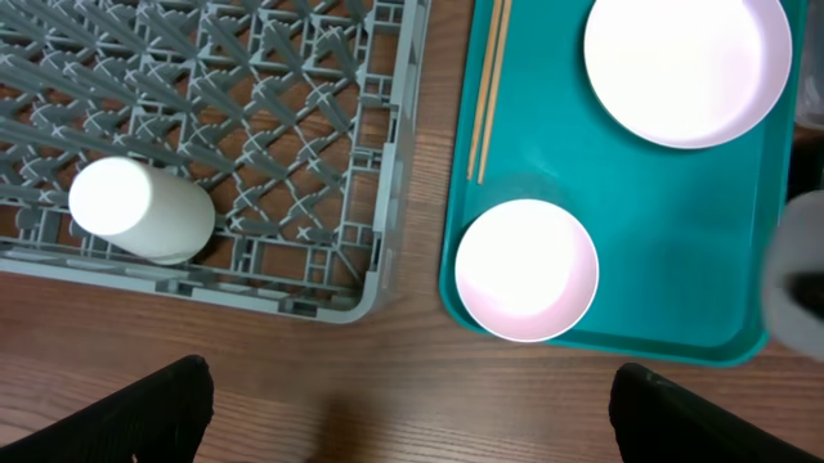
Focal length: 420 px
How far across, left or right, is the teal tray @ <644, 257> from the jaws? If it isn't there, say not visible.
Answer:
Right by 21.8 centimeters.
What distance is the dish rack @ <393, 193> from the robot's fingertips? If it isn't there, say not visible.
Answer:
24.4 centimeters.
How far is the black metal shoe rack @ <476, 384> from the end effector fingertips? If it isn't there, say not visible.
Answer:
not visible
